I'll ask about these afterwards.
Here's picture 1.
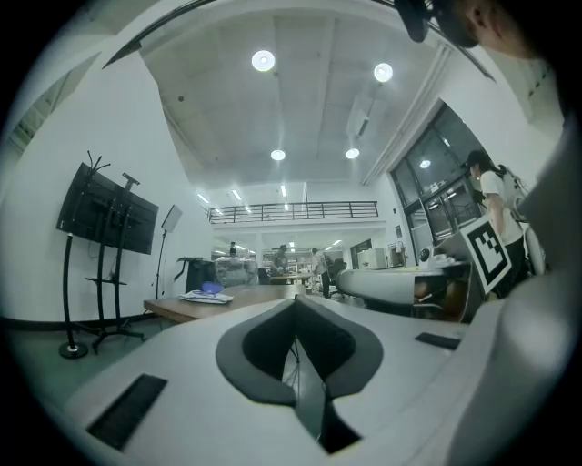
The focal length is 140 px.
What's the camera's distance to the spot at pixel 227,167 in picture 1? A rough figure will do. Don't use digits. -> eighteen feet
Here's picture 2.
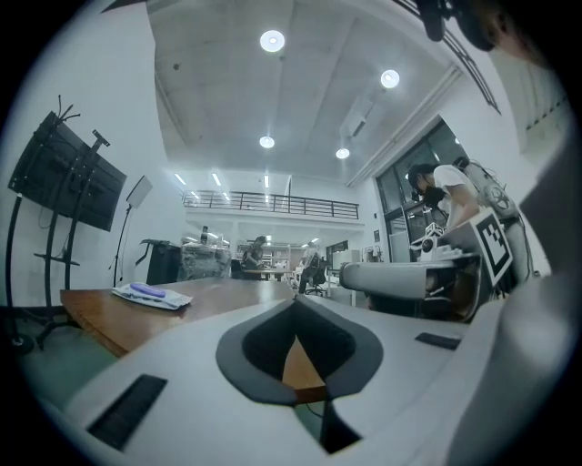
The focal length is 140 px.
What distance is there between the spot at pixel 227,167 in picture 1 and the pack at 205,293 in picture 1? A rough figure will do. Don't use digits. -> twenty-two feet
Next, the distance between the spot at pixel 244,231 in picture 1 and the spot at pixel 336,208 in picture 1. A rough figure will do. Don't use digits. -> thirteen feet
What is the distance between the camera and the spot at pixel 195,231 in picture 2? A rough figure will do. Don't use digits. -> eighteen feet
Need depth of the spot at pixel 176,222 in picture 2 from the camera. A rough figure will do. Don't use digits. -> eight feet
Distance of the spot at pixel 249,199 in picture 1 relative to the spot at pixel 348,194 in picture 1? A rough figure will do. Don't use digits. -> seventeen feet
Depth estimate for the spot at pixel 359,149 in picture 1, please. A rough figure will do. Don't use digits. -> sixteen feet
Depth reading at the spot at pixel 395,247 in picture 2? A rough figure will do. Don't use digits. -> fifteen feet
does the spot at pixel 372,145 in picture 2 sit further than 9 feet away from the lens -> yep
